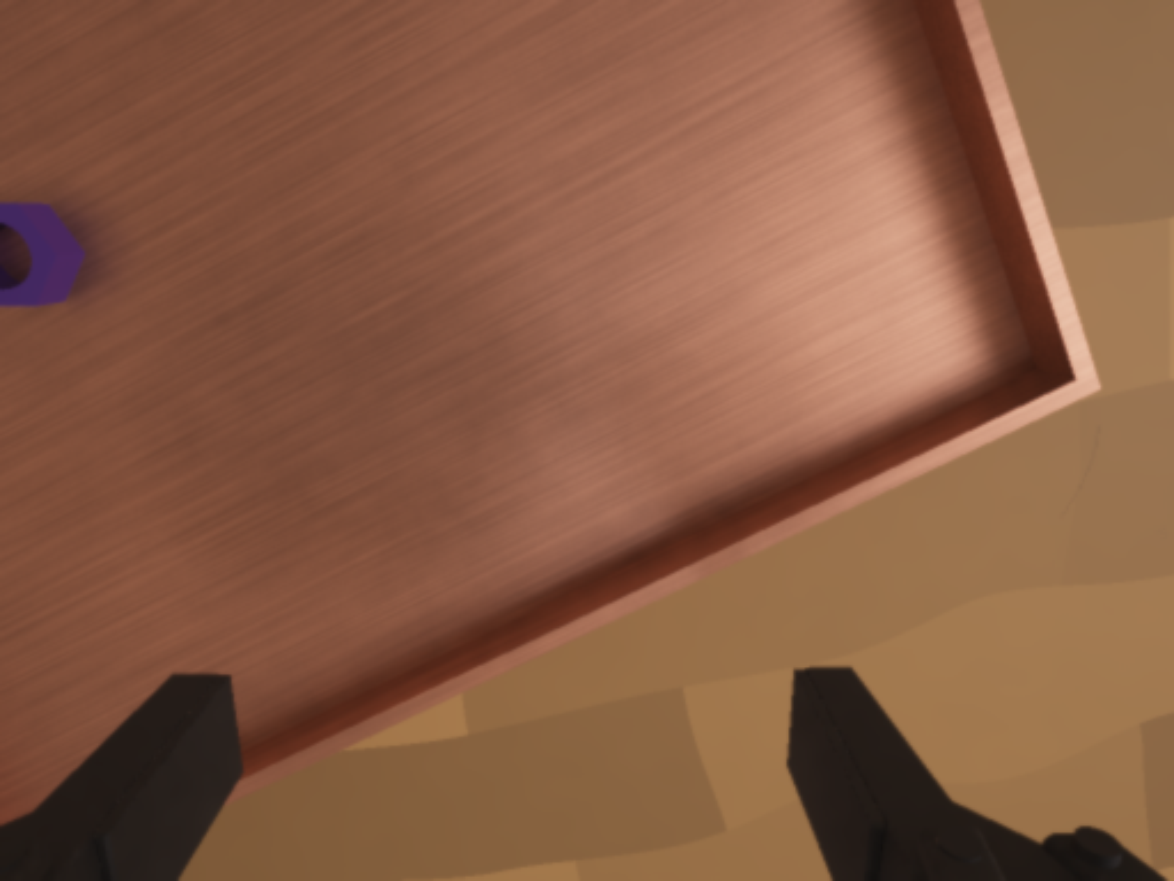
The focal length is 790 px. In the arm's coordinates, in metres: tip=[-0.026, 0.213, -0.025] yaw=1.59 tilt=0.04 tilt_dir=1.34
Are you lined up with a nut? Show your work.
Nut: at (49, 255)
Going straight down, the gripper lands at: (523, 566)
Error right in the picture: about -0.088 m
Error up in the picture: about 0.072 m
Picture right, in the arm's axes = (cos(yaw), sin(yaw)) = (cos(1.59), sin(1.59)) = (-0.019, 1.000)
Picture up, in the arm's axes = (-sin(yaw), cos(yaw)) = (-1.000, -0.019)
Move = error right * picture right + error up * picture up = -0.088 * (-0.019, 1.000) + 0.072 * (-1.000, -0.019) = (-0.070, -0.089) m
New position = tip + move = (-0.026, 0.213) + (-0.070, -0.089) = (-0.096, 0.124) m
Length of the move = sqrt((-0.070)^2 + (-0.089)^2) = 0.113 m
Lined up (within 0.02 m)? 0.113 >= 0.02, so no
